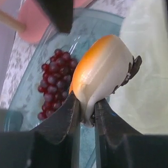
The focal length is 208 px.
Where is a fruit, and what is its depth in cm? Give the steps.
Location: (102, 69)
Edges: (79, 100), (125, 46)
Apparent size = √((125 − 79)² + (100 − 46)²) = 71 px
Actual size ≈ 4.0 cm
Depth = focal length × actual size / apparent size = 208 × 4.0 / 71 = 11.7 cm
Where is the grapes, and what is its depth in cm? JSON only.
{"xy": [54, 85], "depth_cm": 46.2}
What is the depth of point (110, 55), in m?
0.111
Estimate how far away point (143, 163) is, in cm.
3.1
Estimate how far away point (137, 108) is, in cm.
22.3
